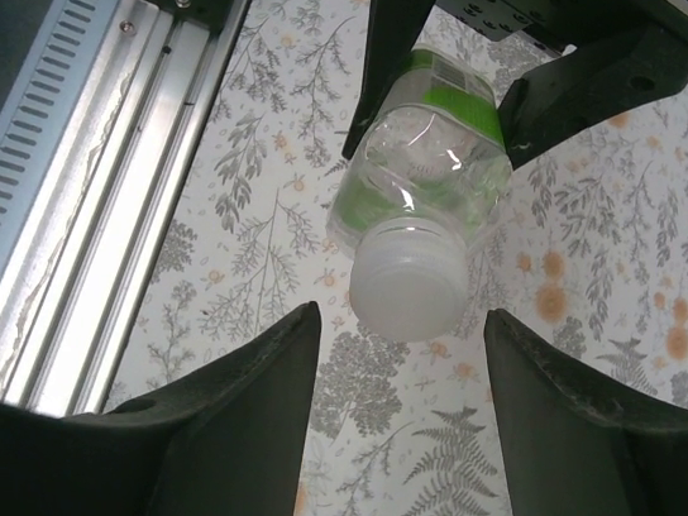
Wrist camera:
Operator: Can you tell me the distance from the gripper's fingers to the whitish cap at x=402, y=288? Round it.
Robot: My estimate: 1 cm.
